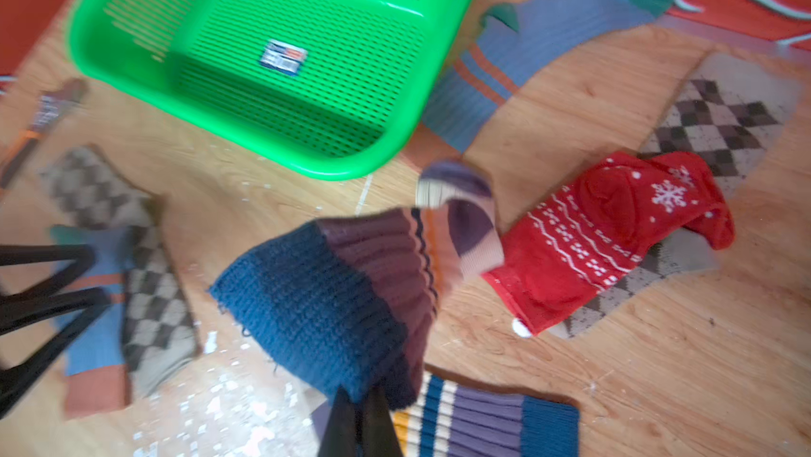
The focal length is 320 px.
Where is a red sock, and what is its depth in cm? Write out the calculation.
Location: (584, 238)
Edge pixels: (490, 283), (713, 180)
Apparent size = sqrt((713 - 490)**2 + (283 - 180)**2) = 246 px
Physical size ~ 20.6 cm
Depth = focal length * physical size / apparent size = 320 * 20.6 / 246 = 26.8 cm
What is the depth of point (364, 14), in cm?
38.9
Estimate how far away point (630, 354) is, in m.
0.265
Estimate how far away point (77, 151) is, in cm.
41.7
